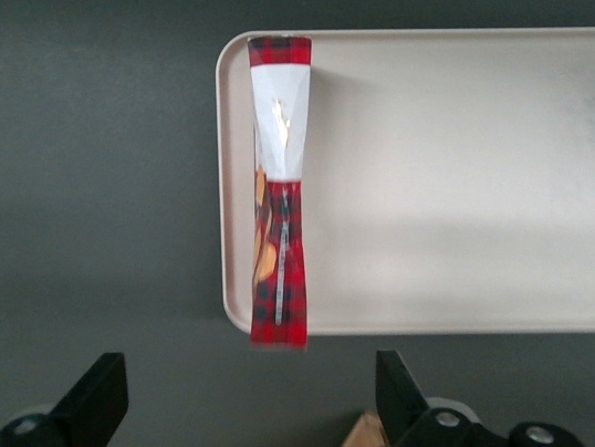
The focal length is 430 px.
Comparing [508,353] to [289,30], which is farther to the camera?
[508,353]

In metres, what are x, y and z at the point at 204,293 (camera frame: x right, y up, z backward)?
(-0.088, -0.066, -0.399)

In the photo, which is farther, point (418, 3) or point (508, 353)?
point (508, 353)

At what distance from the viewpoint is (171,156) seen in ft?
1.233

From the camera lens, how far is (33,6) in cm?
35.1

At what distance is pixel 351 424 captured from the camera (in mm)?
426

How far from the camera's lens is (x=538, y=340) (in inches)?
16.15

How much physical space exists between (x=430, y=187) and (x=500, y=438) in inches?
11.62

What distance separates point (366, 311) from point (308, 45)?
0.791 feet

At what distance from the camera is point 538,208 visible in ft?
1.269

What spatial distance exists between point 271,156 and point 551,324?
0.314 meters

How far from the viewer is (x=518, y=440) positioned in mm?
98

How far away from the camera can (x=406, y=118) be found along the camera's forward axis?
372 mm

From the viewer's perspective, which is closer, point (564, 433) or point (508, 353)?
point (564, 433)

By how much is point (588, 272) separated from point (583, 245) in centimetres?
2.7

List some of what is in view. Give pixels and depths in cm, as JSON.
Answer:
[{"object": "cream tray", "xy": [452, 168], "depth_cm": 38.0}, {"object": "red cookie box", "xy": [279, 191], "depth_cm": 27.8}]

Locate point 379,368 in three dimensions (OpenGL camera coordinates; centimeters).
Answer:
(2.7, -4.8, -14.3)

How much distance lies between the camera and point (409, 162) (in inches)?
14.89
